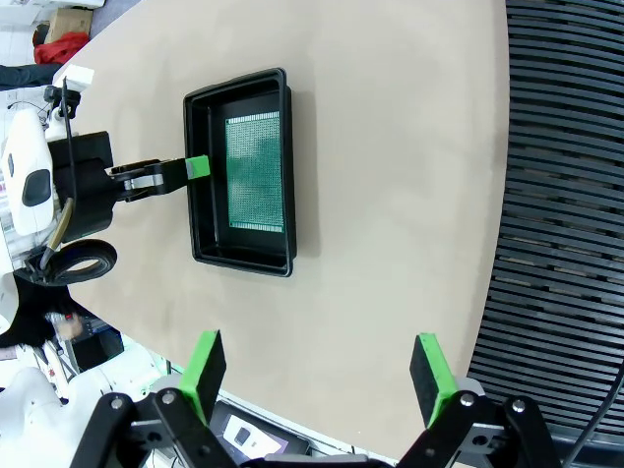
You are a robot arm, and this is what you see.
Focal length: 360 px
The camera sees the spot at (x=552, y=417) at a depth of 21 cm.
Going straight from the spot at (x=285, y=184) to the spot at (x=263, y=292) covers 14 cm.
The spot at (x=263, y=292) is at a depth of 38 cm.
